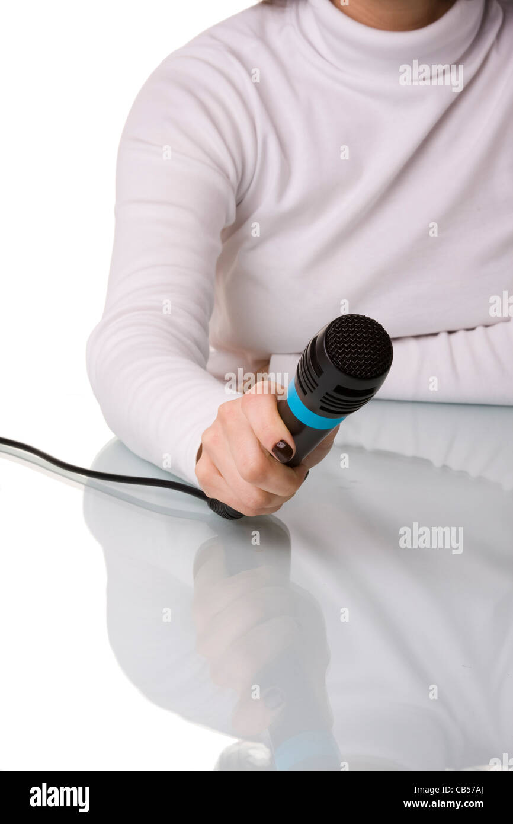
(1) What's the z-distance of the spot at <14, 639> from the camera? (Unit: millimetres) Digits only.
Solution: 953
(2) Estimate how far from the lens the microphone mesh head at <359, 347> is. (Unit: millimetres) Digits only.
Solution: 852
(3) What's the range from the camera to the spot at <115, 500>? (Unit: millimetres) Digits only.
Solution: 1222
(4) Of the spot at <317, 489> and the spot at <429, 682>, which sits deeper in the scene?
Solution: spot at <317, 489>
(5) What is the distance between the spot at <317, 489> and the microphone mesh head at <359, 347>, measured point to point? (Unit: millimetres) Digits only.
Solution: 423
(6) Estimate how far the spot at <14, 639> lies from the spot at <429, 682> in the physical scene. (Unit: millimetres) Digits only.
Solution: 312
